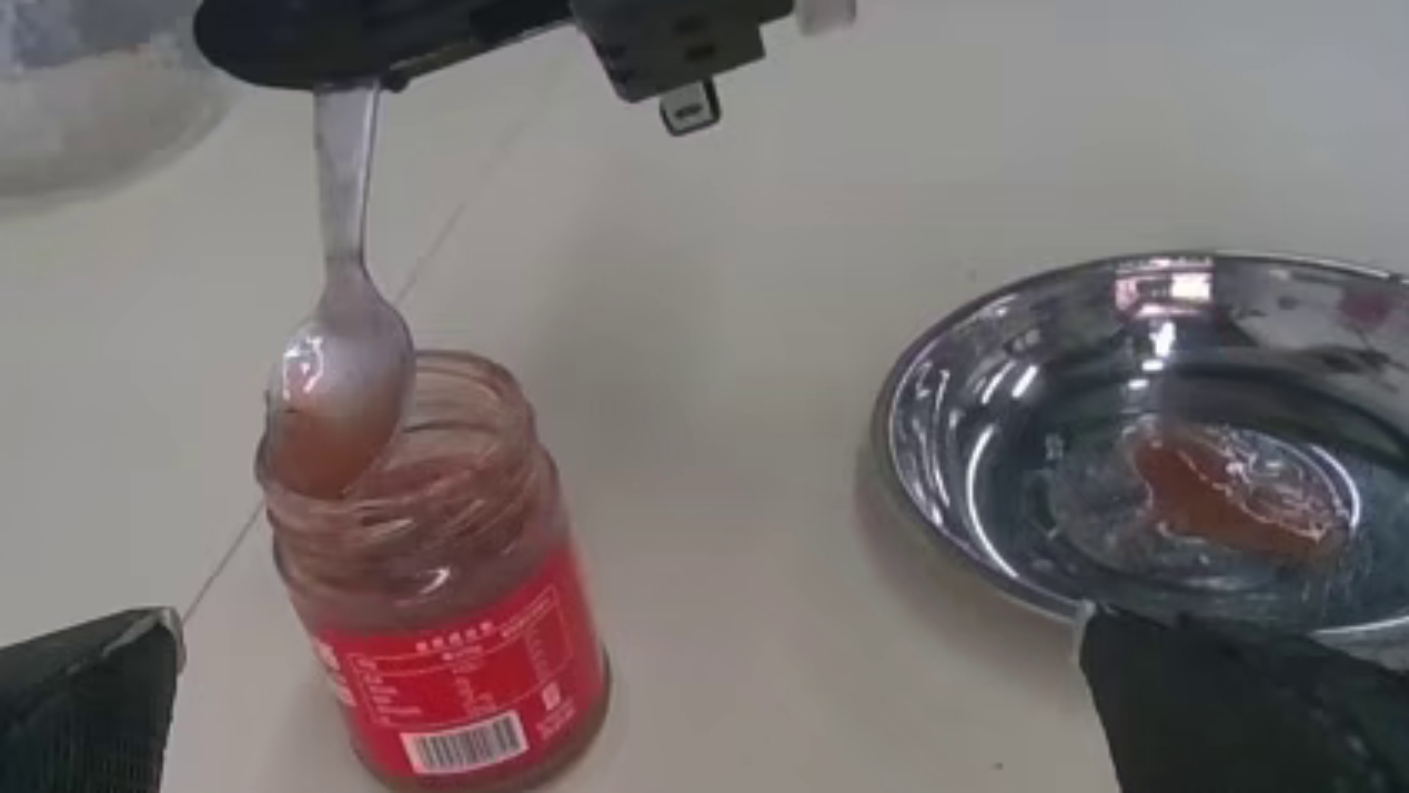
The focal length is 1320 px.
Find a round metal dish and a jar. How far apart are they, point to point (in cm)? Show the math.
Round metal dish: pixel (1334, 454), depth ≈ 28.9 cm
Jar: pixel (431, 581), depth ≈ 23.2 cm
Gap in the image plane ≈ 19.8 cm
Depth gap = 28.9 - 23.2 = 5.7 cm
Total distance = √(gap in the image plane² + depth gap²) = √(19.8² + 5.7²) = 20.6 cm
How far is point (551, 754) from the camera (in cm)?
26.4
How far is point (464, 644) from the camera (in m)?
0.240
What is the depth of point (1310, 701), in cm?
7.4
